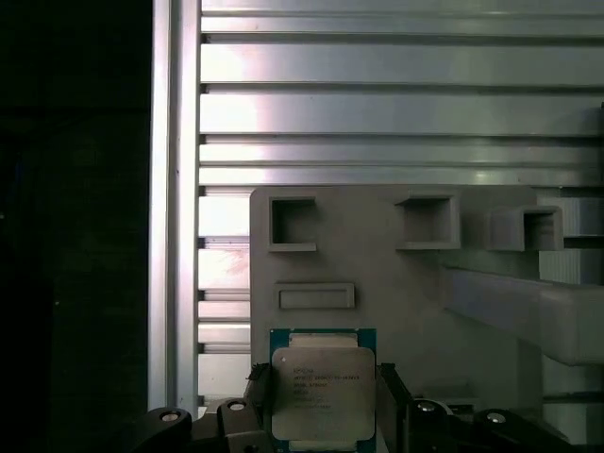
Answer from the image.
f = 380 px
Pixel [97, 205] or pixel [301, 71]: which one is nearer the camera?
pixel [301, 71]
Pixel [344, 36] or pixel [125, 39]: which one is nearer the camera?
pixel [344, 36]
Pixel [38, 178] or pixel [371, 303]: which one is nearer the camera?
pixel [371, 303]
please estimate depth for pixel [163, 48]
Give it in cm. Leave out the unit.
28.6
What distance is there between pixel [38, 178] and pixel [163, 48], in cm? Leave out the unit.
108.9
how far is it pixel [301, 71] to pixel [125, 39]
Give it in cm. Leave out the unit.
110.3
